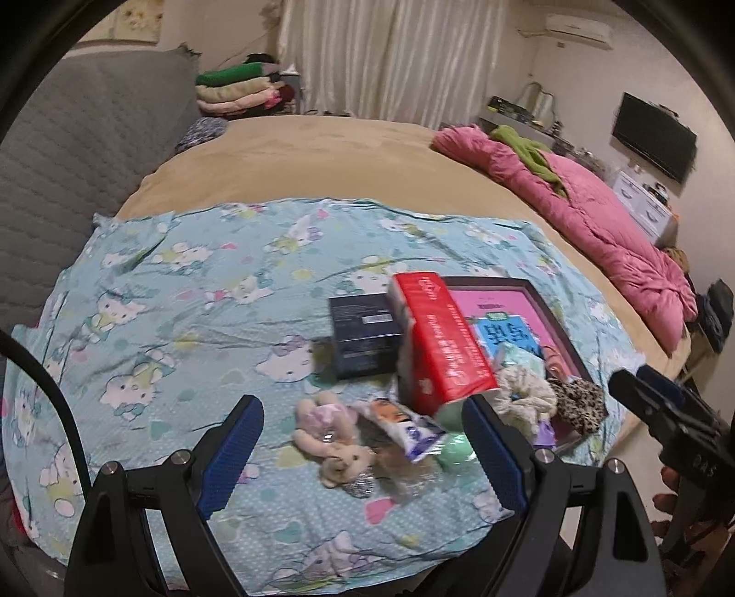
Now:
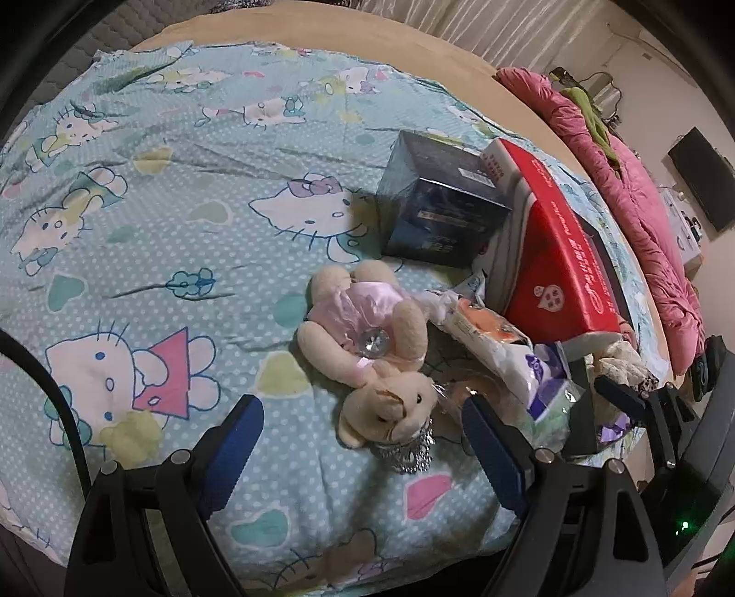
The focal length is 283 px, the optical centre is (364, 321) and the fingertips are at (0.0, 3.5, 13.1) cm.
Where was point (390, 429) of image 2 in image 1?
[342, 474]
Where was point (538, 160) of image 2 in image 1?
[430, 273]
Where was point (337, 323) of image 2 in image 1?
[312, 428]
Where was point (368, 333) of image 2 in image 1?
[325, 431]
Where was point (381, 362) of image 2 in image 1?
[335, 443]
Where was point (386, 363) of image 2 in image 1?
[337, 443]
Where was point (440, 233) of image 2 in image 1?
[365, 360]
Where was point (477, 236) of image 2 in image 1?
[389, 354]
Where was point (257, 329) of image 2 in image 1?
[273, 437]
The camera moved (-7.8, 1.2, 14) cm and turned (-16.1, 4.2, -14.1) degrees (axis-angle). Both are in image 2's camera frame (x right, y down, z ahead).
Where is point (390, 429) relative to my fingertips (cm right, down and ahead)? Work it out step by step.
In image 1: (342, 474)
Lens distortion: too large to triangulate
Depth by eye ≈ 13.1 cm
Right of the camera ≈ 1.2 cm
Down from the camera ≈ 5.3 cm
Offset = (right, down, depth) - fingertips = (1.2, 5.3, 13.1) - (0.0, 3.5, 13.1) = (1.2, 1.8, 0.0) cm
Between the fingers? maybe
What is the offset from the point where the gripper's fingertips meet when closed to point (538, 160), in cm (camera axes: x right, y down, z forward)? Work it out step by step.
In image 1: (430, 273)
Lens distortion: too large to triangulate
Depth by eye ≈ 19.4 cm
Right of the camera ≈ 16.1 cm
Down from the camera ≈ -14.9 cm
Offset = (right, down, depth) - fingertips = (16.1, -14.9, 19.4) - (0.0, 3.5, 13.1) = (16.1, -18.4, 6.3) cm
Between the fingers? no
